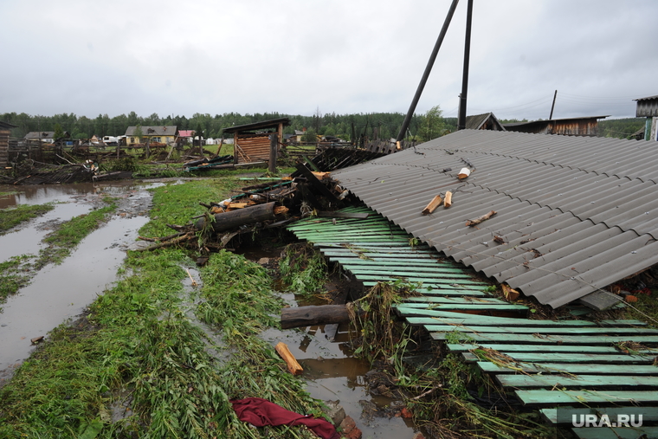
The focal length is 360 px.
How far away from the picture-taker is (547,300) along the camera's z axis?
3984 millimetres

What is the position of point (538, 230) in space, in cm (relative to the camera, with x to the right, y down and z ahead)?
(308, 17, 531)

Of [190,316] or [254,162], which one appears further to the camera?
[254,162]

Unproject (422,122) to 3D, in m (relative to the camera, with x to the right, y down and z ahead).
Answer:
(13.42, -13.85, 51.75)

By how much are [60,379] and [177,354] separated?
126cm

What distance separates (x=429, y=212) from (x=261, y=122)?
22.4m

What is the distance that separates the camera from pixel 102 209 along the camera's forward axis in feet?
45.6

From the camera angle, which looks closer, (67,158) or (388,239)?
(388,239)

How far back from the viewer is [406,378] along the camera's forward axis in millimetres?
4117

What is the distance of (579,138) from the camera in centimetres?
994

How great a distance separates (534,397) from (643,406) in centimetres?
83

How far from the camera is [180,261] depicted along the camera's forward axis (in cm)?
848

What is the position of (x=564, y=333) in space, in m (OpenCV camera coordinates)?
(2.46, 1.19, 3.77)

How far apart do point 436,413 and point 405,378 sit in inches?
20.9

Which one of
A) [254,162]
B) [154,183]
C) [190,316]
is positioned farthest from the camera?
[254,162]

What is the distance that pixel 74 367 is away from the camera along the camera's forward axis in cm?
444

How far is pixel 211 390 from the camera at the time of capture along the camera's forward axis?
3.85 m

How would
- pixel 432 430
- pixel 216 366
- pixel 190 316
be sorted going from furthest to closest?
pixel 190 316
pixel 216 366
pixel 432 430

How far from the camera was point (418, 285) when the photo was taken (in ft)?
15.5

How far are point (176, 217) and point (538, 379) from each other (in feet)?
37.1

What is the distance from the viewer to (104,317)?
18.8 ft

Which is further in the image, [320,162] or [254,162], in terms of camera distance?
[254,162]

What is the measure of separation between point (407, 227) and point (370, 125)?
7668 cm
